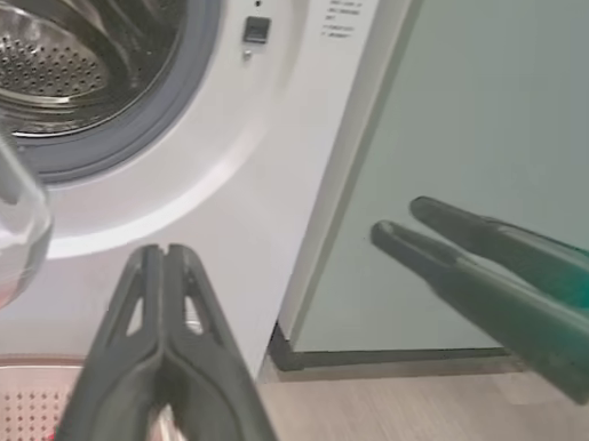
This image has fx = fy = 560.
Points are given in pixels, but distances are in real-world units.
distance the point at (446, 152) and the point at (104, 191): It comes to 348 millimeters.
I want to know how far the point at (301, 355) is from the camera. The point at (301, 355) sits about 774 millimeters away.
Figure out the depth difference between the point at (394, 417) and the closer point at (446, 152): The point at (394, 417) is farther by 201 millimeters.
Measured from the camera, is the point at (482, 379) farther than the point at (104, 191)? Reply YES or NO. YES
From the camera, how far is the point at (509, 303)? The camera is 187 millimeters from the point at (509, 303).
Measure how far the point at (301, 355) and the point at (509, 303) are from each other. That's roughly 610 millimeters.
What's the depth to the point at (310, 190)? 579 millimeters or so.
